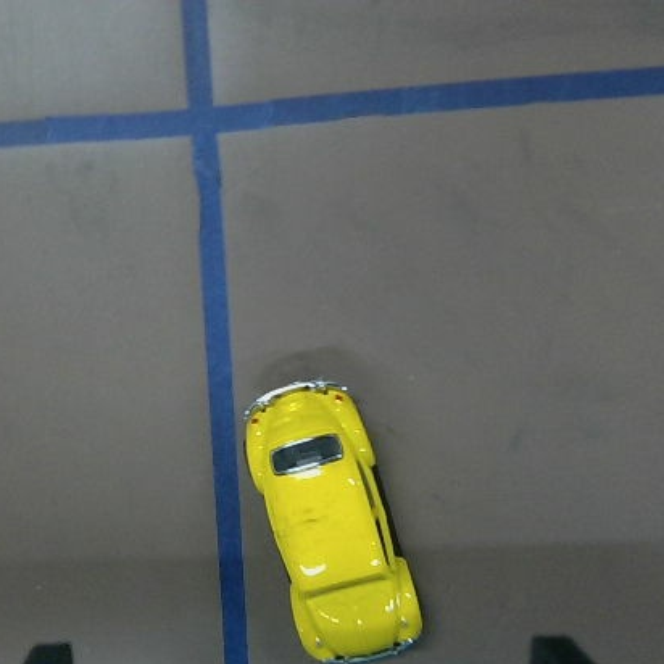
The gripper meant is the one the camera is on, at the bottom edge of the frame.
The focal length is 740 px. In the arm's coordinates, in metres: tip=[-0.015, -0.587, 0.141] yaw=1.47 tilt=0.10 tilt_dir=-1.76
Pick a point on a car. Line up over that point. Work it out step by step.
Car: at (308, 444)
Where the gripper would land: (306, 524)
Gap right in the image ≈ 0.001 m
Gap up in the image ≈ 0.028 m
Image right, in the arm's axes = (cos(yaw), sin(yaw)) = (cos(1.47), sin(1.47)) = (0.101, 0.995)
Image up, in the arm's axes = (-sin(yaw), cos(yaw)) = (-0.995, 0.101)
Move = gap right · image right + gap up · image up = 0.001 · (0.101, 0.995) + 0.028 · (-0.995, 0.101) = (-0.028, 0.004) m
Target = tip + move = (-0.015, -0.587) + (-0.028, 0.004) = (-0.043, -0.583) m
Length of the move = √((-0.028)² + 0.004²) = 0.028 m
Lined up already (within 0.02 m)? 0.028 ≥ 0.02, so no
